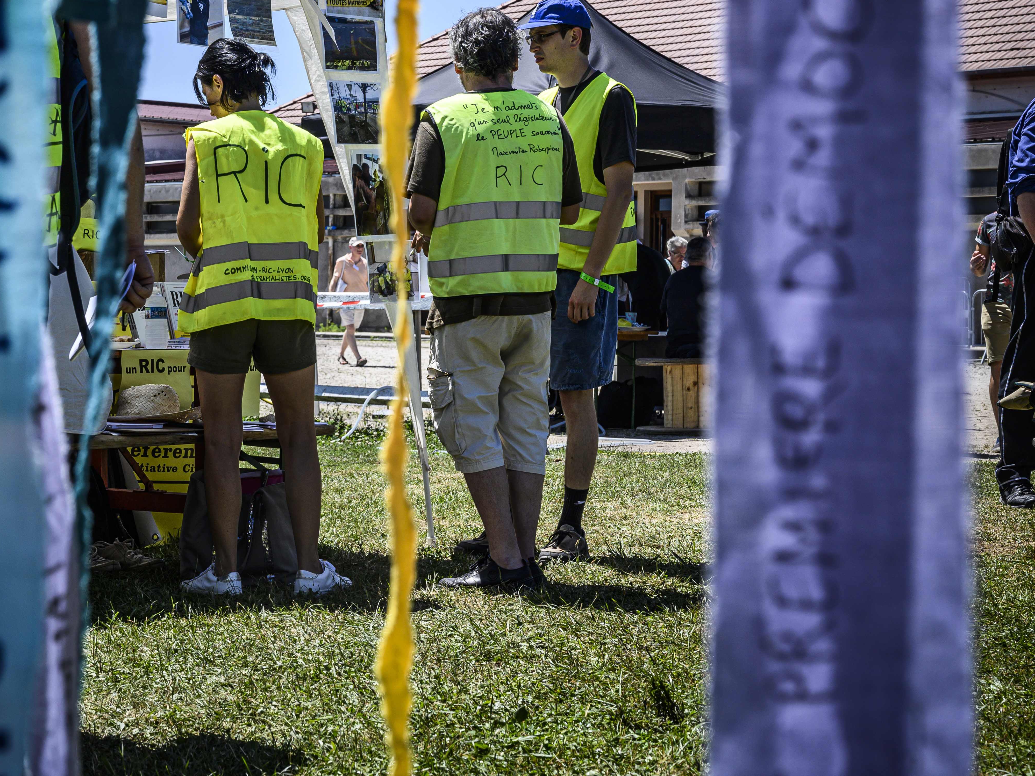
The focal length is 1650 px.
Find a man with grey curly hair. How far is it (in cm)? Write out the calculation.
Pixel: (493, 283)
Opposite edges: (484, 9), (501, 587)
Apparent size = sqrt((501 - 484)^2 + (587 - 9)^2) = 578 px
Physical size ≈ 172.0 cm
Distance = focal length * physical size / apparent size = 1650 * 172.0 / 578 = 491.0 cm
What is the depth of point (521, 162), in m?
4.869
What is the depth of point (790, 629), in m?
2.084
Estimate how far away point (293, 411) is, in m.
4.989
